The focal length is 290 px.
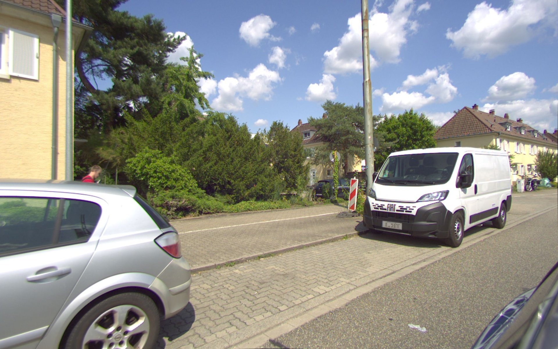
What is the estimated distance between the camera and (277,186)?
1411cm

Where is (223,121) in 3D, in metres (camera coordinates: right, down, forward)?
(-2.48, -2.30, 13.87)

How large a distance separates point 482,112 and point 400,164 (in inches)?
1518

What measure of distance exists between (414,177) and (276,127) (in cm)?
1048

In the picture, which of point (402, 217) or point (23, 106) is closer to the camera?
point (402, 217)

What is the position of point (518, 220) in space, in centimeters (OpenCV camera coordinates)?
(795, 153, 944)

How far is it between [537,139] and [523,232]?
4579 centimetres

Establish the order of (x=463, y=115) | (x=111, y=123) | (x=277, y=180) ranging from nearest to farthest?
(x=277, y=180), (x=111, y=123), (x=463, y=115)

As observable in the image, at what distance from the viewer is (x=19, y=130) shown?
849 centimetres

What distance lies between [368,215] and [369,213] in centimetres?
6

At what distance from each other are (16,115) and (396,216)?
422 inches

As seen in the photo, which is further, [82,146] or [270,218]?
[82,146]

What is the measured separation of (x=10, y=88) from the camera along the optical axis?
8370mm

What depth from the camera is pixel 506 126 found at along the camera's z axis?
37740 millimetres

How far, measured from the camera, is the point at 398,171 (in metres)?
8.24

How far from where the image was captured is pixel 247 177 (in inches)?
515

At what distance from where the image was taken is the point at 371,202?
6.71 m

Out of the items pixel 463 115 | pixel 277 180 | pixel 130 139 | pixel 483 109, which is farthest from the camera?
pixel 483 109

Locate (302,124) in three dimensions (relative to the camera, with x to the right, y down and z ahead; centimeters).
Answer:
(443, -716, 4647)

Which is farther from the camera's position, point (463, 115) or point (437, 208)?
point (463, 115)

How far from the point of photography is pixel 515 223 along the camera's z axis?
883 cm

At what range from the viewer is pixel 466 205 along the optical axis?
6.29 metres

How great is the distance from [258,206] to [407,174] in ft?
18.4
